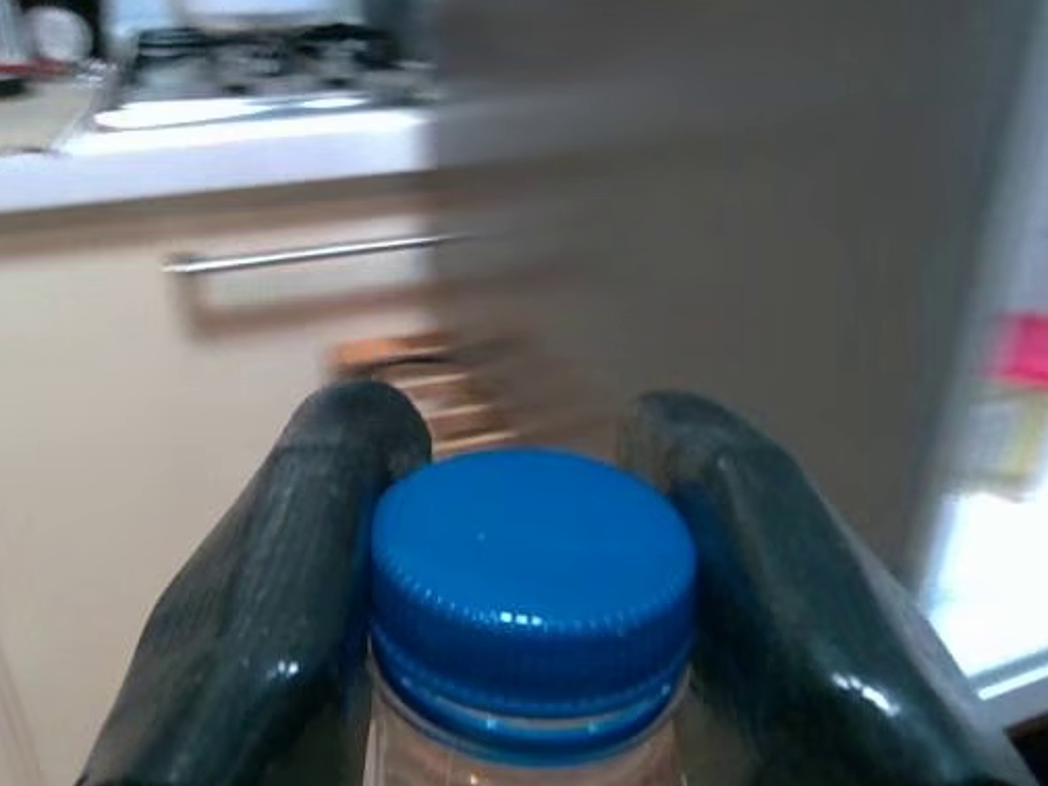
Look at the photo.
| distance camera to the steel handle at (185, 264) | 0.569 meters |
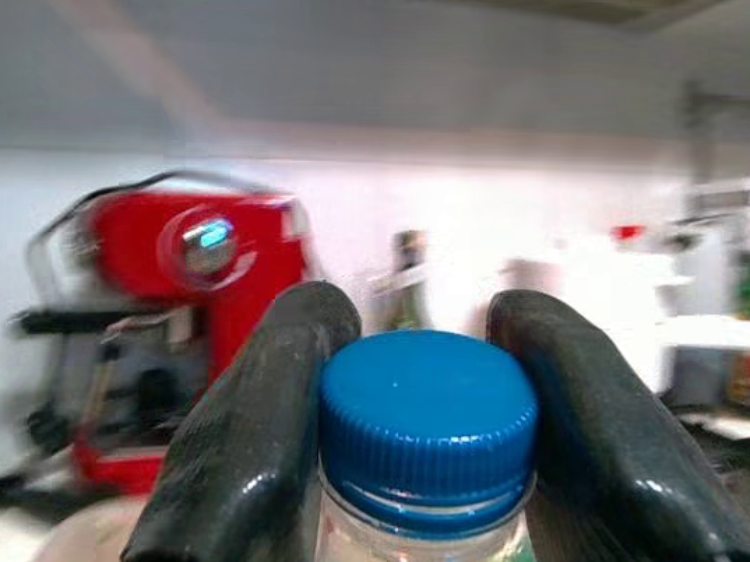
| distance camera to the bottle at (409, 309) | 0.701 meters |
